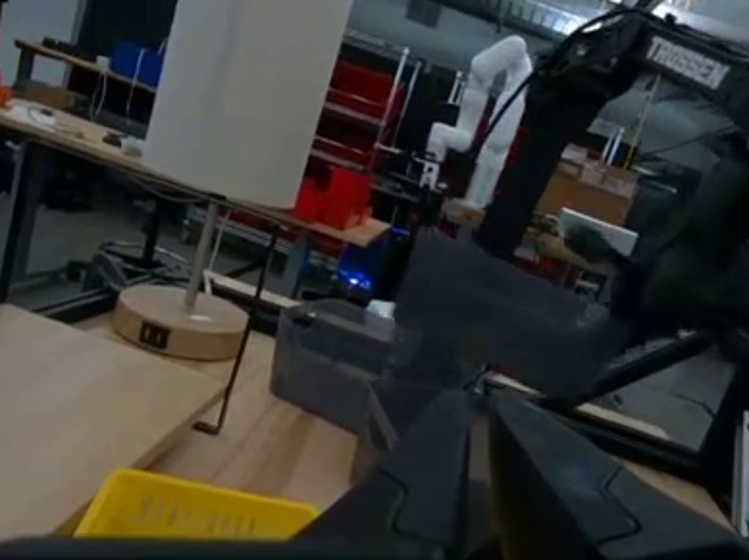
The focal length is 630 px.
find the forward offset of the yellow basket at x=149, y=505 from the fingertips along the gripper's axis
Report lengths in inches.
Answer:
6.8
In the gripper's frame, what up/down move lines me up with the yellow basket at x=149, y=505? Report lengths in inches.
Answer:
down by 5.8
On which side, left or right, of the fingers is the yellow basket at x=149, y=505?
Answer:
left
